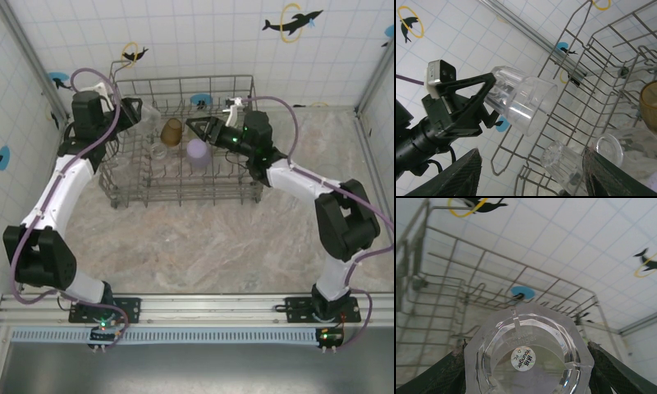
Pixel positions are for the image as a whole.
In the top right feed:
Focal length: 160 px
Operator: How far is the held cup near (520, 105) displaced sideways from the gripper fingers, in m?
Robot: 0.013 to the left
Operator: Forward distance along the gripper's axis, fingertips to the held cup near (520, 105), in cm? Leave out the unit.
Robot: 11.1
